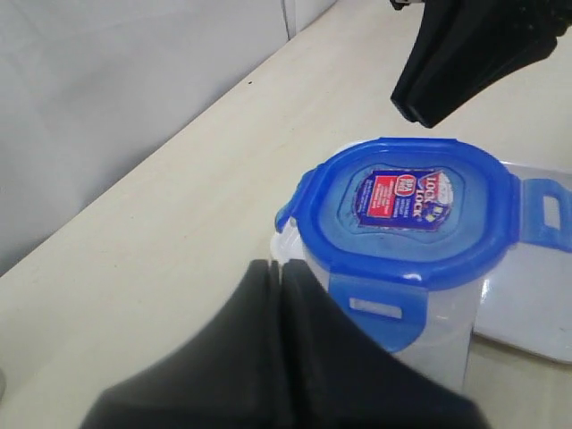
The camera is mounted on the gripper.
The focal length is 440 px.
Depth of the spot at pixel column 304, row 235 from the viewer, in centimetres? Return JSON.
=> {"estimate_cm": 18.2}
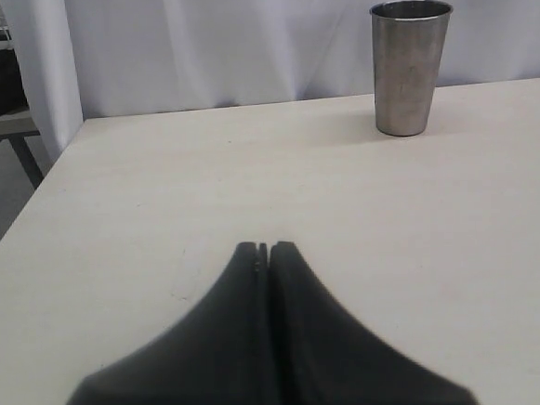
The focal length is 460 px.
Depth of the spot at pixel column 256, row 0 from the viewer, in centimetres? Return JSON.
=> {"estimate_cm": 58.8}
